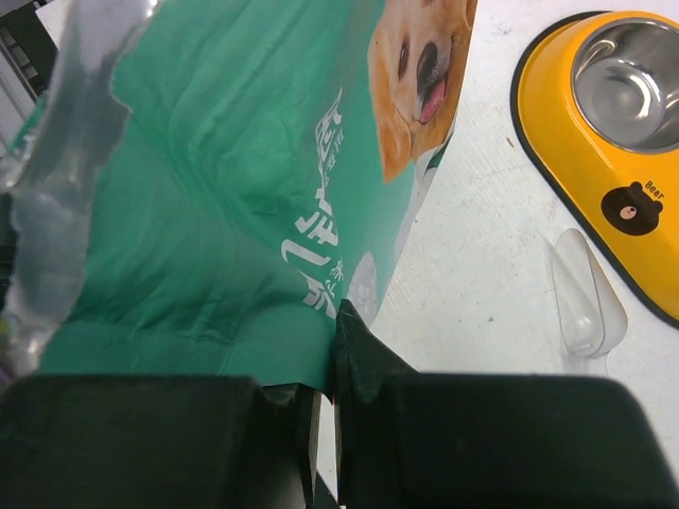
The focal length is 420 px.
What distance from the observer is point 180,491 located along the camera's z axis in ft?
0.092

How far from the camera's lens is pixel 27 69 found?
429 millimetres

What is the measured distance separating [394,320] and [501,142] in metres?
0.218

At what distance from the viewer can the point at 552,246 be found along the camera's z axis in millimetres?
425

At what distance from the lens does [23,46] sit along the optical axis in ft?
1.420

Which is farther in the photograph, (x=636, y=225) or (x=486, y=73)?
(x=486, y=73)

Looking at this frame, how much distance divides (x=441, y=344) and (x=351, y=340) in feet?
1.094

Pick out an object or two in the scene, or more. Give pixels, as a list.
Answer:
- clear scoop [589, 297]
- bag [233, 212]

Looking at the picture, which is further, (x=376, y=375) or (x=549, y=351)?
(x=549, y=351)

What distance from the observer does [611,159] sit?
1.283ft

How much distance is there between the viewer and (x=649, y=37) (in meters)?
0.414

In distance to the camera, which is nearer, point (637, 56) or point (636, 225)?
point (636, 225)

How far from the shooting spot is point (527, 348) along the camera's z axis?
1.353ft

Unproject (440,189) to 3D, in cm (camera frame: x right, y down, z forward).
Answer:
(10.6, -6.5, 42.8)

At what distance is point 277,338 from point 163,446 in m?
0.071

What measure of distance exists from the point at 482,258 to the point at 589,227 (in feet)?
0.388

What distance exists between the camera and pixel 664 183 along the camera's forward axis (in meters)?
0.389

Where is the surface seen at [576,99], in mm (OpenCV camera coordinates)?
(230, -148, 397)
